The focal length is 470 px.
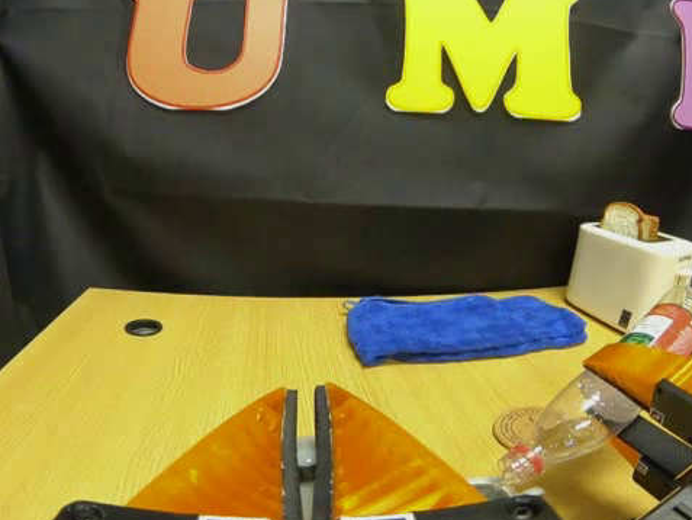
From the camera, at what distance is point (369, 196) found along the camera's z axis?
2.335 feet

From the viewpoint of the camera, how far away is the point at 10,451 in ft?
0.982

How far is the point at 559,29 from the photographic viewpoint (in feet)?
2.104

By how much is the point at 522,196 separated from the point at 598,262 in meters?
0.176

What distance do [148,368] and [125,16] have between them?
64.0 cm

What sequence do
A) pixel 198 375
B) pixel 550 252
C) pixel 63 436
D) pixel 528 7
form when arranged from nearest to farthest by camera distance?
pixel 63 436 < pixel 198 375 < pixel 528 7 < pixel 550 252

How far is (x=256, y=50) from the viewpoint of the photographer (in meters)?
0.658

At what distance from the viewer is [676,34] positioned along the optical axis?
2.034ft

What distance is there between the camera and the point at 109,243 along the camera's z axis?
2.386 ft

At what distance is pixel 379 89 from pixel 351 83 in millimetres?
45

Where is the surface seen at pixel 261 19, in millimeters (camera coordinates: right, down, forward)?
(-132, -440, 649)

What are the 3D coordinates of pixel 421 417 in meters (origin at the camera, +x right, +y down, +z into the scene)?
(0.080, 0.188, 0.457)

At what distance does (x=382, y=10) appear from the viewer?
649mm

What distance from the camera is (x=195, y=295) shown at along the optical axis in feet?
2.412

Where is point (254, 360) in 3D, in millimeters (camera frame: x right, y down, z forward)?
(-109, 143, 551)

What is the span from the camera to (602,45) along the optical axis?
64.6cm

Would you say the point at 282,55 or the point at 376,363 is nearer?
the point at 376,363

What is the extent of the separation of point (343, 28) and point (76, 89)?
0.465m

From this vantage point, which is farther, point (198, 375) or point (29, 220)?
point (29, 220)

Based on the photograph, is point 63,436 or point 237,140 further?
point 237,140

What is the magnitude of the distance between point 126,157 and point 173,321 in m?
0.307

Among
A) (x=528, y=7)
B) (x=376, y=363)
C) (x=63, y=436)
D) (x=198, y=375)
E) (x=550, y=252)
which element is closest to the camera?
(x=63, y=436)

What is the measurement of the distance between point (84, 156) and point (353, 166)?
44.7cm
